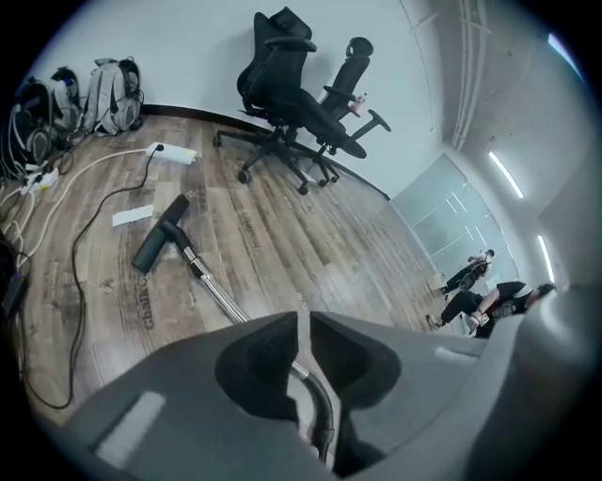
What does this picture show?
A fisheye view from above a gripper shows a room with a vacuum cleaner head and cables on the floor, office chairs and backpacks along a wall, and people in the background.
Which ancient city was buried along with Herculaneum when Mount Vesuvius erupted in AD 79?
The Roman city of Pompeii was buried by the eruption.
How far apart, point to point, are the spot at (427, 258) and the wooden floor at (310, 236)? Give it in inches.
Roughly 168.9 inches
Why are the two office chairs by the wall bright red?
The office chairs by the wall are actually black, not bright red.
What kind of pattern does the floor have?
Streaky wood-grain planks
